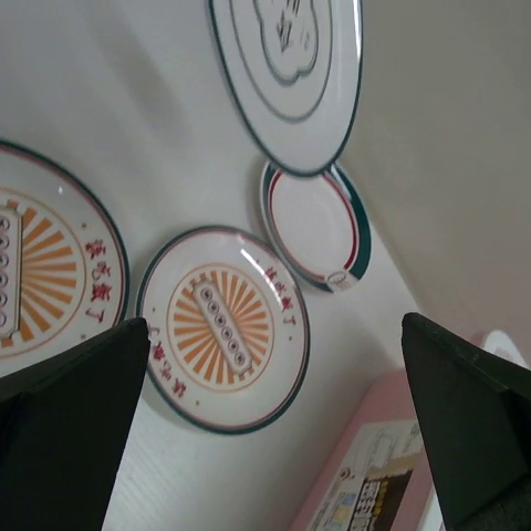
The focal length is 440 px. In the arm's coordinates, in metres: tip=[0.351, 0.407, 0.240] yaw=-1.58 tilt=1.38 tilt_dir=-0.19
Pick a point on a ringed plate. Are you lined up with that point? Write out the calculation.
Ringed plate: at (30, 262)
Going straight down, the gripper lands at: (72, 395)
Offset right in the image ≈ -0.044 m
Offset up in the image ≈ 0.080 m
Image right, in the arm's axes = (cos(yaw), sin(yaw)) = (cos(-1.58), sin(-1.58)) = (-0.009, -1.000)
Image up, in the arm's axes = (-sin(yaw), cos(yaw)) = (1.000, -0.009)
Move = offset right · image right + offset up · image up = -0.044 · (-0.009, -1.000) + 0.080 · (1.000, -0.009) = (0.080, 0.043) m
New position = tip + move = (0.351, 0.407) + (0.080, 0.043) = (0.431, 0.450) m
Distance to move = √(0.080² + 0.043²) = 0.091 m
Lined up (within 0.02 m)? 0.091 ≥ 0.02, so no
